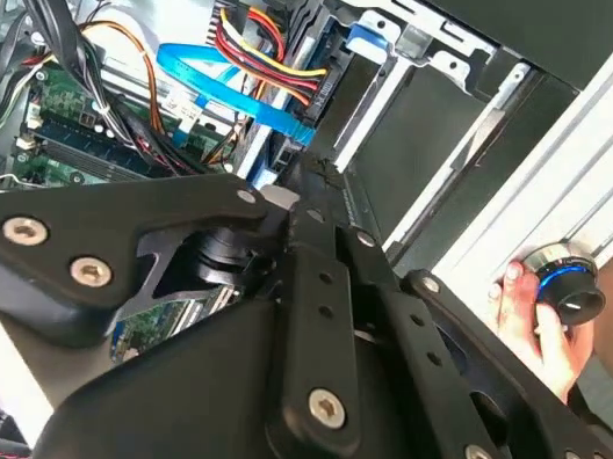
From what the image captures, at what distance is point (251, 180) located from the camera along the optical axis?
227mm

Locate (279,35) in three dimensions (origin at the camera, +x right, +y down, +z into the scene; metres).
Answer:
(-0.014, -0.102, 0.237)

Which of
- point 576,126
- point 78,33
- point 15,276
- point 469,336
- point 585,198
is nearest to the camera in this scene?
point 15,276

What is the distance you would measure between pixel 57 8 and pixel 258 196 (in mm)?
153

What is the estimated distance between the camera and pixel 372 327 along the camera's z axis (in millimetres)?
102

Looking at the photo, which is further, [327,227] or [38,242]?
[327,227]

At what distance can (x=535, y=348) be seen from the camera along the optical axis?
0.464 metres

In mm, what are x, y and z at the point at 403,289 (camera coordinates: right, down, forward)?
(24, 15, 118)

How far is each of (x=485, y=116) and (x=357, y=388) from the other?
0.524 ft

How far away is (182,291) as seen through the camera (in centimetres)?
10.5

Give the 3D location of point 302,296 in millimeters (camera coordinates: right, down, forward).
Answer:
(-1, 12, 83)

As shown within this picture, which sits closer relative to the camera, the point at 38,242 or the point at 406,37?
the point at 38,242

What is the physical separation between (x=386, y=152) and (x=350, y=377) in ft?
0.888

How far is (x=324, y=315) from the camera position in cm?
8.4

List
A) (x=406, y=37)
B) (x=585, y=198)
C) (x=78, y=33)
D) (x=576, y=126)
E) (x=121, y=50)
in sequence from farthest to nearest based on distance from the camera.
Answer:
(x=585, y=198) > (x=576, y=126) > (x=121, y=50) > (x=78, y=33) > (x=406, y=37)

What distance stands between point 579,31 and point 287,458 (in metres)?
0.185

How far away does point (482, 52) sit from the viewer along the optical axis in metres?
0.184

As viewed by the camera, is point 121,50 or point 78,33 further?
point 121,50

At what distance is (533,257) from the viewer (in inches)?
18.01

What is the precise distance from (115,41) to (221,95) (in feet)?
0.577

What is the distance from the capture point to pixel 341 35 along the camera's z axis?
0.619 feet

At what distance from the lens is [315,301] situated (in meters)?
0.083

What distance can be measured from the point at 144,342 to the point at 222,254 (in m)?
0.396
